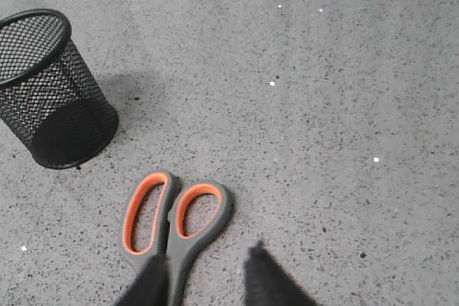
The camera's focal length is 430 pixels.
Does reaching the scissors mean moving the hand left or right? left
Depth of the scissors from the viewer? approximately 279 mm
